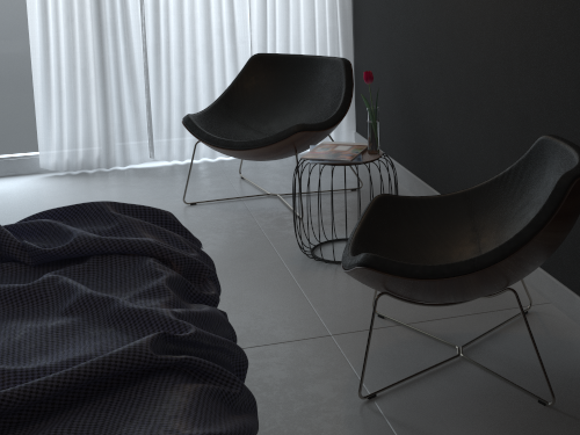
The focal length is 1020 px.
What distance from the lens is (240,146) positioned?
4.92 meters

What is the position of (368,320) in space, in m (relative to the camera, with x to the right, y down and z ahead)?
(0.29, 0.37, 3.77)

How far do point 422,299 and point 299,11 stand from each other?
3219 mm

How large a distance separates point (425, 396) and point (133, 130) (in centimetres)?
324

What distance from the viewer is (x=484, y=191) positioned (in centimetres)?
362

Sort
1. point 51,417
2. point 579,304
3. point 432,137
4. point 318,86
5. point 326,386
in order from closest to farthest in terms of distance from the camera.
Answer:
point 51,417 < point 326,386 < point 579,304 < point 432,137 < point 318,86

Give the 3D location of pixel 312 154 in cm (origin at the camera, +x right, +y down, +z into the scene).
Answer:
(9, -26, 431)

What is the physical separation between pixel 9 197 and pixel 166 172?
86cm

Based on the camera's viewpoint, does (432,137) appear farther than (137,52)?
No

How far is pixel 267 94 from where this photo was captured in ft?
18.1

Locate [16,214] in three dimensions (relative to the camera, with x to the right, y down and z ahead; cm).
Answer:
(-134, -3, 526)

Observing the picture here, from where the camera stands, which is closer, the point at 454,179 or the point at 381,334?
the point at 381,334

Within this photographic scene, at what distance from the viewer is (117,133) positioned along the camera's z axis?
598 cm

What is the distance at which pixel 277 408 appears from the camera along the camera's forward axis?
3.18m

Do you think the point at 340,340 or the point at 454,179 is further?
the point at 454,179

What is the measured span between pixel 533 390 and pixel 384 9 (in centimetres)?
281

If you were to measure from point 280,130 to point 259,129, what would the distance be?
11cm

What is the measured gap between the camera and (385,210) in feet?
11.9

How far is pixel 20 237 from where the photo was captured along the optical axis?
3.00m

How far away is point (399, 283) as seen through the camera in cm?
304

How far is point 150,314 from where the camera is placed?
2411 mm

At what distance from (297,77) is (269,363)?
7.74 feet

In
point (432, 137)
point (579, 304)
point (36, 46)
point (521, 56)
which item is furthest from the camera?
point (36, 46)
